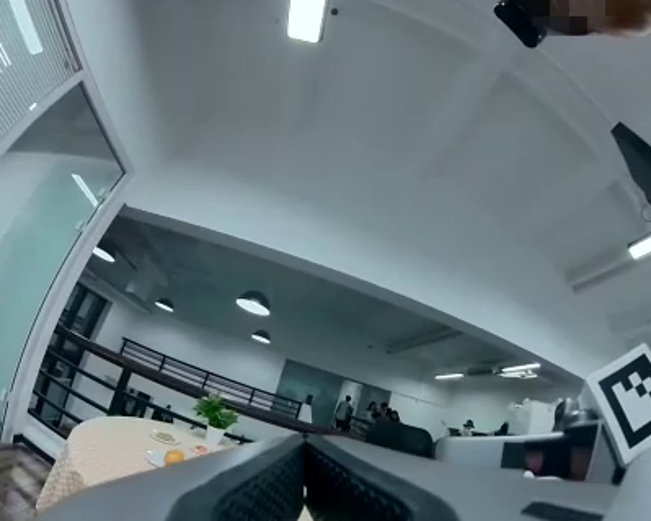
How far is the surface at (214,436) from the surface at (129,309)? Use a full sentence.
The segment joining the surface at (214,436) and the surface at (129,309) has a length of 7.27 meters.
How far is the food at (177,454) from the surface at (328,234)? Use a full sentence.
The segment joining the food at (177,454) and the surface at (328,234) has a length of 1.85 meters.
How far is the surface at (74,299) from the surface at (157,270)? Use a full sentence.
The segment joining the surface at (74,299) and the surface at (157,270) has a length of 2.70 meters.
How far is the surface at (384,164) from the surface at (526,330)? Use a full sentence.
The segment joining the surface at (384,164) and the surface at (526,330) has a length of 2.37 meters.
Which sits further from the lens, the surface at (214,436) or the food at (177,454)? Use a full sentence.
When the food at (177,454) and the surface at (214,436) are compared by camera distance, the farther is the surface at (214,436).
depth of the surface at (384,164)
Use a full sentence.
The surface at (384,164) is at a depth of 2.79 meters.
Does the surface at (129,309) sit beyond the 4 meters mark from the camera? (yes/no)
yes
